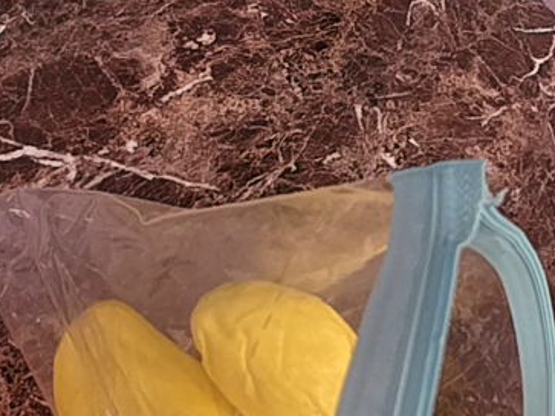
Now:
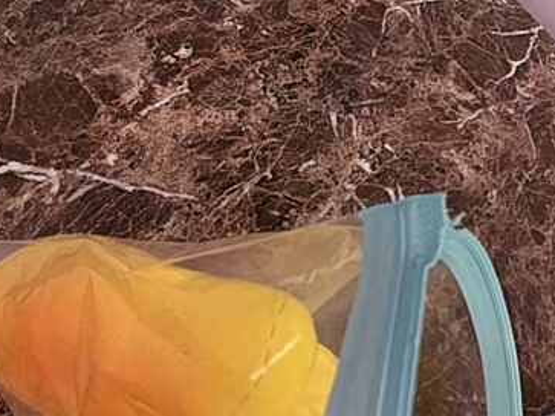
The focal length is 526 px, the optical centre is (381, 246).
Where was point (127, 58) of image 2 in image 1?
[148, 43]
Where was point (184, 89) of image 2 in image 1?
[206, 76]
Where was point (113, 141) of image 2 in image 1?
[133, 127]
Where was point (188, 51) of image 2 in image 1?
[211, 37]
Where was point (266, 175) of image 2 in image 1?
[290, 166]
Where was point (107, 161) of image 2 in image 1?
[127, 148]
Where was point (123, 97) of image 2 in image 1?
[143, 82]
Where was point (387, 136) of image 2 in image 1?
[412, 131]
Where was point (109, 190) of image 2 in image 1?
[128, 178]
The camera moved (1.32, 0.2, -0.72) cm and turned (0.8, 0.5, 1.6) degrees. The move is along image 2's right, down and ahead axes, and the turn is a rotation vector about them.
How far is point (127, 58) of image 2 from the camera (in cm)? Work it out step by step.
In image 1: (148, 43)
Lens distortion: too large to triangulate
Depth ≈ 33.5 cm
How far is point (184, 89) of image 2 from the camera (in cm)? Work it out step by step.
In image 1: (206, 76)
Lens distortion: too large to triangulate
Depth ≈ 34.8 cm
